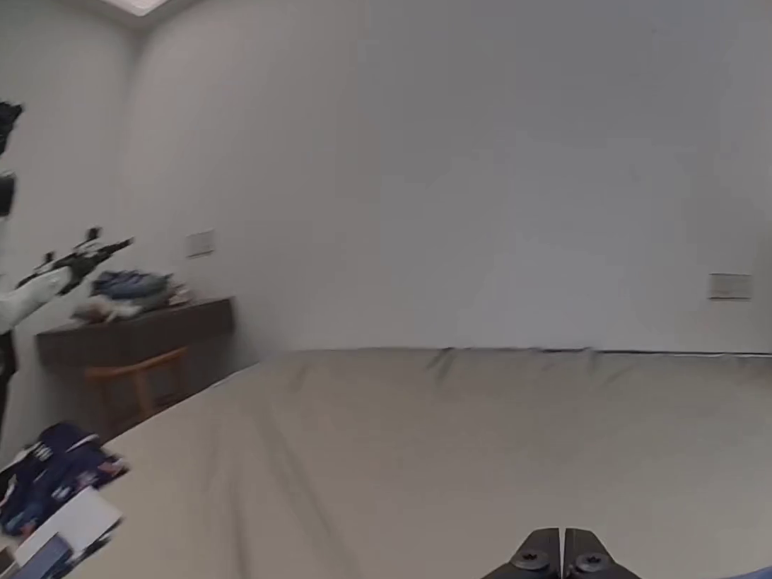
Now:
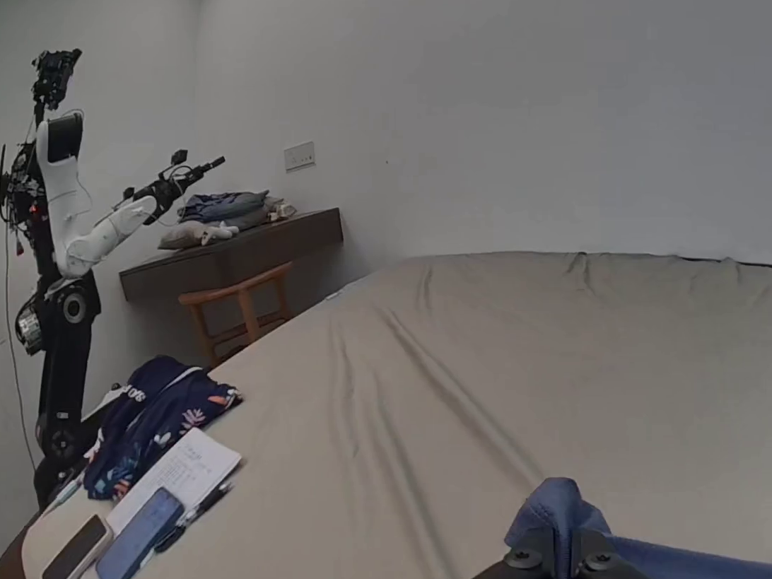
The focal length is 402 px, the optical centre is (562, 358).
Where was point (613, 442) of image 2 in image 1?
[407, 519]
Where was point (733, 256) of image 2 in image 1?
[593, 344]
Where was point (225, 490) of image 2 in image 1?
[105, 541]
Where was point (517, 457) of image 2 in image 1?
[325, 530]
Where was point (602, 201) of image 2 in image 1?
[467, 298]
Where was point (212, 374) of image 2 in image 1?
[106, 446]
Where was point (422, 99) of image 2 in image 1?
[310, 197]
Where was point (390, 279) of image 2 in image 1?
[270, 370]
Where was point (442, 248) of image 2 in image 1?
[323, 342]
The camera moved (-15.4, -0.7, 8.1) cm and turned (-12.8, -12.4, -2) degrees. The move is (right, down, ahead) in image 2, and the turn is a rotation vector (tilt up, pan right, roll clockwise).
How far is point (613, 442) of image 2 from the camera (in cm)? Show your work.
Same point in image 1: (407, 519)
Lens distortion: too large to triangulate
Depth by eye ≈ 45.3 cm
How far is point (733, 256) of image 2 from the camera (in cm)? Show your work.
Same point in image 1: (593, 344)
Lens distortion: too large to triangulate
Depth by eye ≈ 123.2 cm
